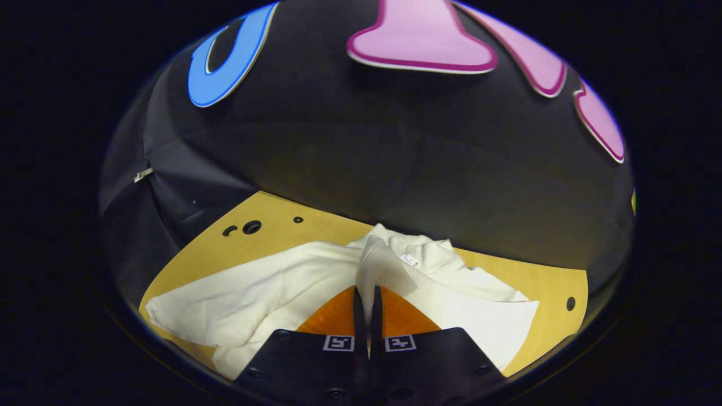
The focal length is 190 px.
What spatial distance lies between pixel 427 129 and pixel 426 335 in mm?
206

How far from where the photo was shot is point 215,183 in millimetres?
331

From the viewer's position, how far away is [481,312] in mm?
189

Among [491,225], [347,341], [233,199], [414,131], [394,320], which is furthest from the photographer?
[233,199]

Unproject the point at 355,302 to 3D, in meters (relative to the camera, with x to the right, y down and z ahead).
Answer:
(-0.005, 0.075, 0.110)

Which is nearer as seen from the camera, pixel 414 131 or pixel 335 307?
pixel 335 307

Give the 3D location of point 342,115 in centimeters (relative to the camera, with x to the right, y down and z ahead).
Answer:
(-2.4, -13.0, 19.9)

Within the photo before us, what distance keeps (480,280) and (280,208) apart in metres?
0.453

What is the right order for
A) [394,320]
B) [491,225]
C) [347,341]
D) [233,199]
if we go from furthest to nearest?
1. [233,199]
2. [491,225]
3. [394,320]
4. [347,341]

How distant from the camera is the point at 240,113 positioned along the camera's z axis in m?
0.208

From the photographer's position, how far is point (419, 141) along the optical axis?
0.627 feet

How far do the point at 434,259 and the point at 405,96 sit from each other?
0.909ft

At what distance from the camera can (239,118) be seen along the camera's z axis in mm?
216

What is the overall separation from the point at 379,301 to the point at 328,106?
0.240 m

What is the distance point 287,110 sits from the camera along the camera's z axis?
0.206m

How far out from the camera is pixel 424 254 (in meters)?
0.290

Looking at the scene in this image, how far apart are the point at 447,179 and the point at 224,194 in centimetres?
49.1

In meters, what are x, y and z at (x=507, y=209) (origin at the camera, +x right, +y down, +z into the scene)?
(0.224, 0.003, 0.212)

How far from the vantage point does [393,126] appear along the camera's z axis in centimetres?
18.7

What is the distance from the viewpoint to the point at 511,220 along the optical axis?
0.739ft

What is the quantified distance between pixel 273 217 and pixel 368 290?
33.6cm
